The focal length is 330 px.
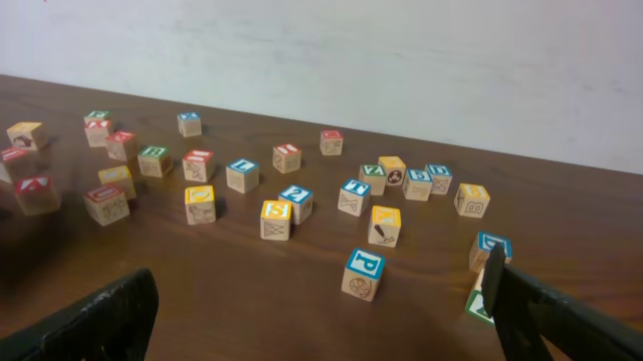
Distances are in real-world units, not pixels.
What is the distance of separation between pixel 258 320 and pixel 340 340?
0.069 metres

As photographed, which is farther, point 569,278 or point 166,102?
point 166,102

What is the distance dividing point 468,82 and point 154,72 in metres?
0.588

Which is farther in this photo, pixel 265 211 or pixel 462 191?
pixel 462 191

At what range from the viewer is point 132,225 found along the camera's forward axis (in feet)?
1.149

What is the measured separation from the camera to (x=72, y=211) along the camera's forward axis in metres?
0.361

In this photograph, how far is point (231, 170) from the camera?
406 mm

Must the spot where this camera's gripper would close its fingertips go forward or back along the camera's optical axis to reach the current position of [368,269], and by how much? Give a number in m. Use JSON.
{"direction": "forward", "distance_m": 0.190}

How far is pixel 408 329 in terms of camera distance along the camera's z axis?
27.4 cm

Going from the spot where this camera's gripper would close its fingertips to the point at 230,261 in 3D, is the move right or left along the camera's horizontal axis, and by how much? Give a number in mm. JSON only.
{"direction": "left", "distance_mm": 86}

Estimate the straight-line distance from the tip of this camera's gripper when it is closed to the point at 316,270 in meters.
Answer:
0.231

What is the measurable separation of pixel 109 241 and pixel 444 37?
53.5cm

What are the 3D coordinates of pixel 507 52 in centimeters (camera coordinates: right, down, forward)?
(29.6, -19.8, 50.6)

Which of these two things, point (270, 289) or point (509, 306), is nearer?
point (509, 306)

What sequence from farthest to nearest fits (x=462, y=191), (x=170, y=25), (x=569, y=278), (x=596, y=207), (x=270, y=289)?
1. (x=170, y=25)
2. (x=596, y=207)
3. (x=462, y=191)
4. (x=569, y=278)
5. (x=270, y=289)

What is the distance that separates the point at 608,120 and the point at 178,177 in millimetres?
672

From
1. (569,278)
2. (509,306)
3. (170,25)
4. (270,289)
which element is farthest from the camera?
(170,25)

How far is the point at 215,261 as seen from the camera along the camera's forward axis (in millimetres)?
318

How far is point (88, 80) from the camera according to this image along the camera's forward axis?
2.248ft

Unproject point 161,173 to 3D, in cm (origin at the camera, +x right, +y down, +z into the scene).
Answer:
(-20.6, -0.7, 42.6)

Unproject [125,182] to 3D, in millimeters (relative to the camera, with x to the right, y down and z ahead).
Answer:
(-222, 3, 371)

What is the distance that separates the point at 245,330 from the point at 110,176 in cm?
24.2

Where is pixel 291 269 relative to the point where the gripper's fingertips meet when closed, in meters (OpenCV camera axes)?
(-0.026, 0.053, 0.223)

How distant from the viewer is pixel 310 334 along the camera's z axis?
26.3cm

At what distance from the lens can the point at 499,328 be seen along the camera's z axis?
0.090 metres

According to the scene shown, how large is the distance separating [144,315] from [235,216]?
29.6cm

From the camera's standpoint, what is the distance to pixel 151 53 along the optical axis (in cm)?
62.7
